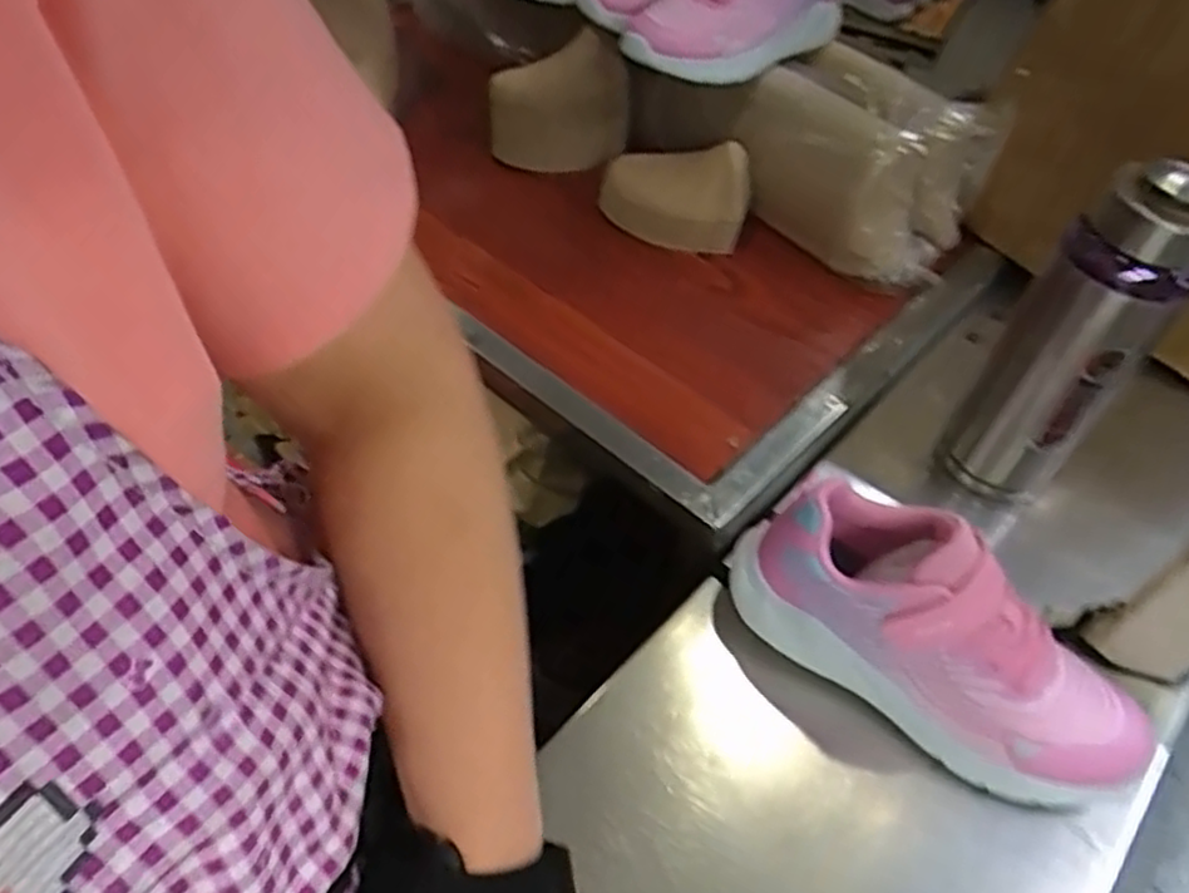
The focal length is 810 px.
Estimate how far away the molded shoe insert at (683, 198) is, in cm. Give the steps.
Opposite edges: (598, 198), (750, 198)
Real size parallel to the image plane ≈ 13.5 cm
Apparent size = 750 - 598 = 152 px
Depth = focal length * real size / apparent size = 810 * 13.5 / 152 = 71.9 cm
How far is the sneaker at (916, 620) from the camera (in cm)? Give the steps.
Opposite edges: (771, 518), (1143, 774)
Real size parallel to the image plane ≈ 25.6 cm
Apparent size = sqrt((1143 - 771)^2 + (774 - 518)^2) = 452 px
Depth = focal length * real size / apparent size = 810 * 25.6 / 452 = 45.9 cm
